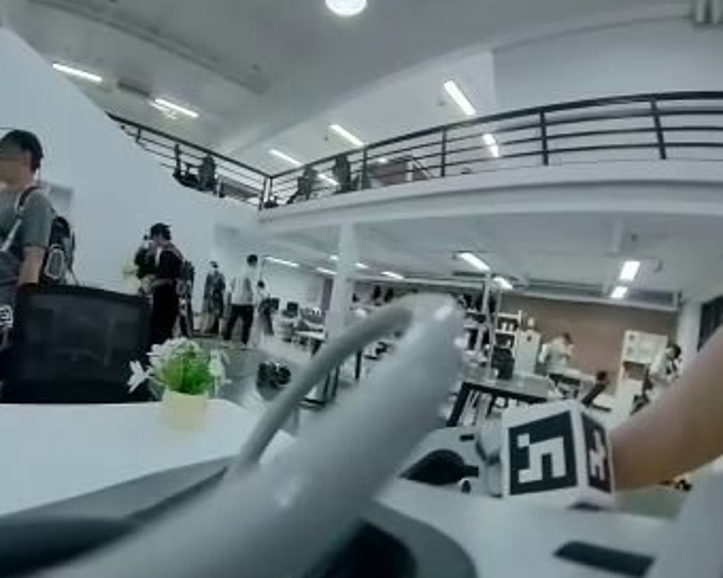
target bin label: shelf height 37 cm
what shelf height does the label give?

the label gives a shelf height of 37 cm.

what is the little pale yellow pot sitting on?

the pot is on the white table.

What's the z-distance of the balcony railing at (536, 132) from the camera (feet)? No need to be exact. Digits only.

12

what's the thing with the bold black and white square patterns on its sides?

it's a cube with printed fiducial markers on it.

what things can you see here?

there's a potted plant, a black mesh chair, a white table, a cube with black and white markers, several people, and an upper level with a railing.

Determine the distance from the balcony railing at (536, 132) to pixel (128, 277). Report lengths in feet. No need to be exact. Digits only.

17

What's the 3D distance pixel (339, 37) to pixel (279, 154) (feet)? No need to be exact. Digits only.

10

